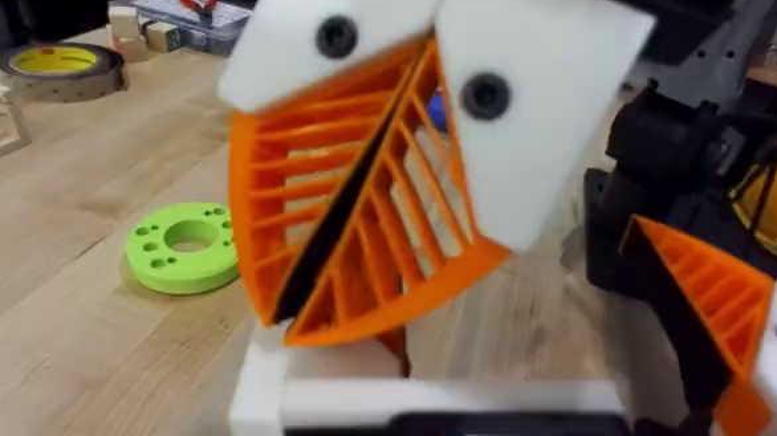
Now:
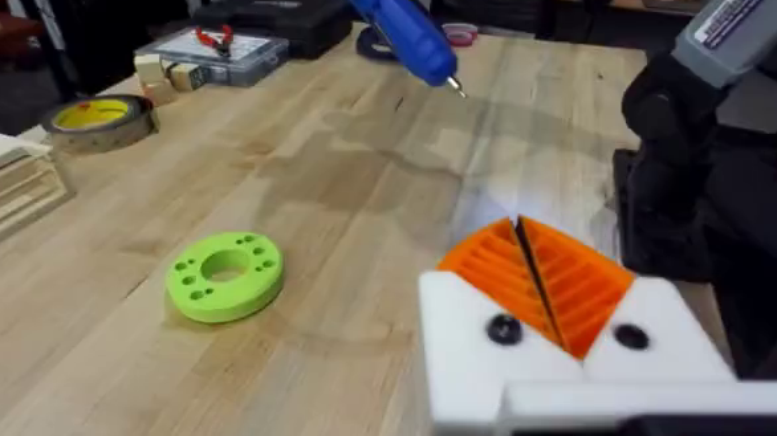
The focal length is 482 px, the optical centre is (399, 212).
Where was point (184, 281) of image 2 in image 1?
[145, 247]
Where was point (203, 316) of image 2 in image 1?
[161, 285]
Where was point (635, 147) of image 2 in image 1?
[609, 169]
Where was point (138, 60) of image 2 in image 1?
[113, 11]
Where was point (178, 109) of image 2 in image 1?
[149, 69]
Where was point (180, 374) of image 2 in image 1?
[132, 344]
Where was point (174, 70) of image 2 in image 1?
[150, 28]
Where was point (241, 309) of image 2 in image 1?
[203, 283]
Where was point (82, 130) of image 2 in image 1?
[43, 76]
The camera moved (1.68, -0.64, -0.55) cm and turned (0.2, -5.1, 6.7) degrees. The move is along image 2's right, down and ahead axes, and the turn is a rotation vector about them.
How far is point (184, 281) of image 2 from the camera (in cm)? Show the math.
In image 1: (145, 247)
Lens distortion: small
Corrected for the turn = (145, 247) rotated by (-0.2, 5.1, -6.7) degrees = (203, 273)
Parallax in x = 203 - 184 = 19 px
Pixels from centre = 203 - 399 = -196 px
Depth = (focal length * move right - pixels from centre * move ahead) / parallax = (482 * 1.68 - (-196) * (-0.55)) / 19 = (809.76 - 107.8) / 19 = 701.96 / 19 = 36.9 cm
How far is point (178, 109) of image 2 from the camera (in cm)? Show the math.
In image 1: (149, 69)
Lens distortion: small
Corrected for the turn = (149, 69) rotated by (-0.2, 5.1, -6.7) degrees = (187, 103)
Parallax in x = 187 - 178 = 9 px, too small to triangulate
Depth by eye ≈ 64.7 cm
